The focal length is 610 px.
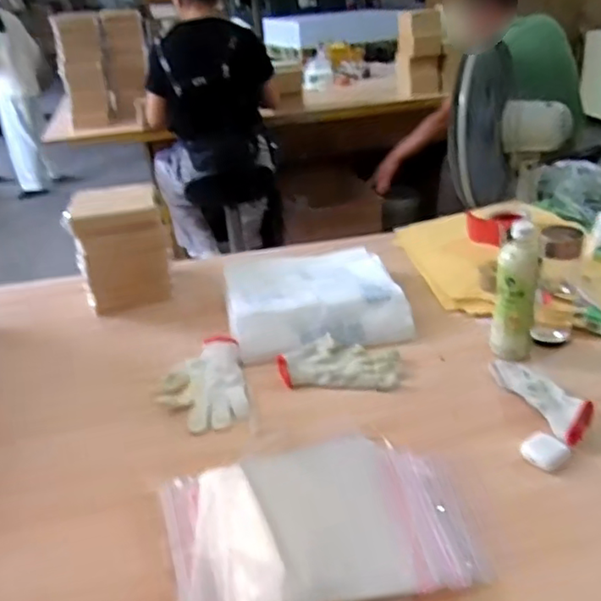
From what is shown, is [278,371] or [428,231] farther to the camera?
[428,231]

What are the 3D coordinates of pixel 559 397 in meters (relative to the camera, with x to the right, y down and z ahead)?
(0.349, 0.130, 0.814)

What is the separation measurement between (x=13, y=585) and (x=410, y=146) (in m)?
2.249

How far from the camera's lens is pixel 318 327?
3.288 feet

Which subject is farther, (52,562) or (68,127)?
(68,127)

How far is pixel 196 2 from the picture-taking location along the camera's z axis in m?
2.140

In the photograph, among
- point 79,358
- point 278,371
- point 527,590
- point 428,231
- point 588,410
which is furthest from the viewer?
point 428,231

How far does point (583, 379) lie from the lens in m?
0.968

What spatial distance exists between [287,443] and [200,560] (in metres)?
0.210

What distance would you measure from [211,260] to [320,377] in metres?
0.449

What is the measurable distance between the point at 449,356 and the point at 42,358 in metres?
0.733

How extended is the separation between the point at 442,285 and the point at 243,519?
2.155 ft

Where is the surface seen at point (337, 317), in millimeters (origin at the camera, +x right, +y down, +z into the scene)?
(62, 29, 1012)

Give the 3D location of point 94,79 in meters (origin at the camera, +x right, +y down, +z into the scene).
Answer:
(-0.884, -0.946, 2.596)

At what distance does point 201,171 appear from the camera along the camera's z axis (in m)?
2.253

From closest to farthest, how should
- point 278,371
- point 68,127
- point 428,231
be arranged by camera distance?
point 278,371, point 428,231, point 68,127

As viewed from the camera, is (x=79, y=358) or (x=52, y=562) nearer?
(x=52, y=562)

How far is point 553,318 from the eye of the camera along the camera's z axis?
99.4 cm

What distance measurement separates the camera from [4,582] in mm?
680

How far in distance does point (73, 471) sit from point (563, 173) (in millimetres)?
1169

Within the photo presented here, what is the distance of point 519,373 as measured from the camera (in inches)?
34.81

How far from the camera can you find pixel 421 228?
137.1 cm

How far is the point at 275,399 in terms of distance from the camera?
89.3cm
